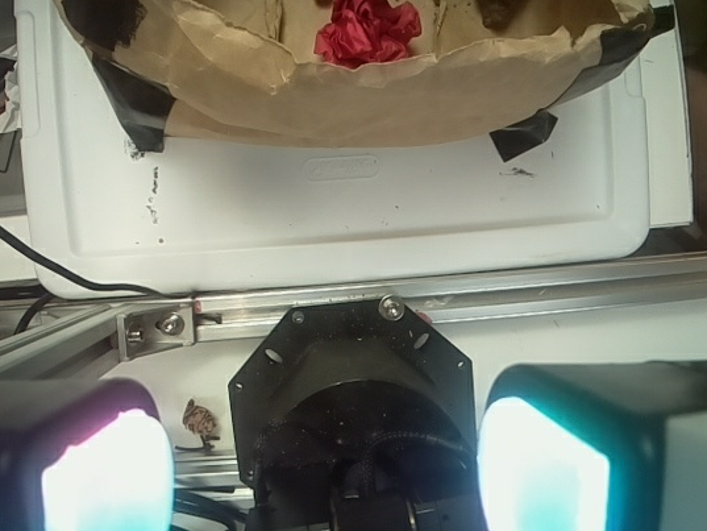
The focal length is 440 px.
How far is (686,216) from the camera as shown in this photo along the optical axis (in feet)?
0.99

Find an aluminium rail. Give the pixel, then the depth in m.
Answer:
(436, 299), 0.293 m

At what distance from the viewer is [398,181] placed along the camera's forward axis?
0.946 feet

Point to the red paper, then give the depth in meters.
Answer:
(367, 23), 0.245 meters

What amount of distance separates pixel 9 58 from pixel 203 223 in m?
0.19

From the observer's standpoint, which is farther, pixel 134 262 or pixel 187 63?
pixel 134 262

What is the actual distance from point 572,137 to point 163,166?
0.898 ft

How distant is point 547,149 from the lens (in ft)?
0.96

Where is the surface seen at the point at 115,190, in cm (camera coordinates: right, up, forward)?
(-16.1, 5.1, 27.7)

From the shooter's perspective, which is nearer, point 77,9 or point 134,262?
point 77,9

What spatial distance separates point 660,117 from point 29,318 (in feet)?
1.55

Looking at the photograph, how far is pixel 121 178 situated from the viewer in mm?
277

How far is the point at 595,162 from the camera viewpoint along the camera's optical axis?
29.7cm

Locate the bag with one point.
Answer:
(304, 88)

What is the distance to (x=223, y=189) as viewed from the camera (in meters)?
0.28

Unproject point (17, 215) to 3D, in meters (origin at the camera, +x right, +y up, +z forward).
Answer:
(-0.246, 0.036, 0.287)

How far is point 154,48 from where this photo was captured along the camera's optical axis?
150 millimetres

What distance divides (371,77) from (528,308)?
0.666 feet

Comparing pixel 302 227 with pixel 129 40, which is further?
pixel 302 227

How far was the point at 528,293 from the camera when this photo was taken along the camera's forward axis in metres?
0.30
